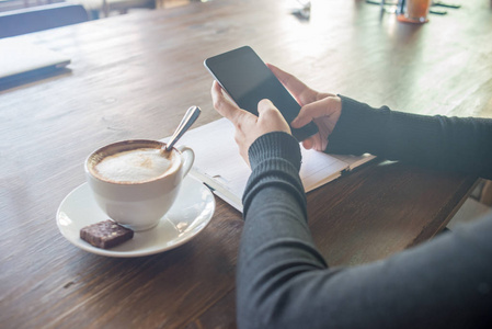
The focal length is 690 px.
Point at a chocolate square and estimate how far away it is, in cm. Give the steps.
Pixel: (105, 234)
Opposite edges: (80, 234), (133, 234)
Size in the image = 133 - 80 = 53 px
True size: about 4.8 cm
Distance = focal length * true size / size in the image = 690 * 4.8 / 53 = 62.5 cm
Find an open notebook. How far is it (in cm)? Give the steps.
Pixel: (238, 171)
Opposite edges: (166, 138), (369, 160)
Size in the image = sqrt((369 - 166)^2 + (160 - 138)^2) = 204 px
True size: about 23.0 cm
Distance = focal length * true size / size in the image = 690 * 23.0 / 204 = 77.8 cm
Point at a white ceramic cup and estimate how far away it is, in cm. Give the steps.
Pixel: (138, 193)
Opposite edges: (94, 196), (187, 172)
Size in the image = sqrt((187 - 94)^2 + (196 - 172)^2) = 96 px
True size: about 8.8 cm
Distance = focal length * true size / size in the image = 690 * 8.8 / 96 = 63.3 cm
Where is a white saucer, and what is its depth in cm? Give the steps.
Pixel: (146, 240)
Opposite edges: (58, 225), (213, 214)
Size in the image = sqrt((213 - 58)^2 + (225 - 214)^2) = 155 px
True size: about 15.0 cm
Distance = focal length * true size / size in the image = 690 * 15.0 / 155 = 66.8 cm
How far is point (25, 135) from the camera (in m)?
0.861
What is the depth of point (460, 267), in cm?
51.0
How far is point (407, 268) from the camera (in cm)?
52.4
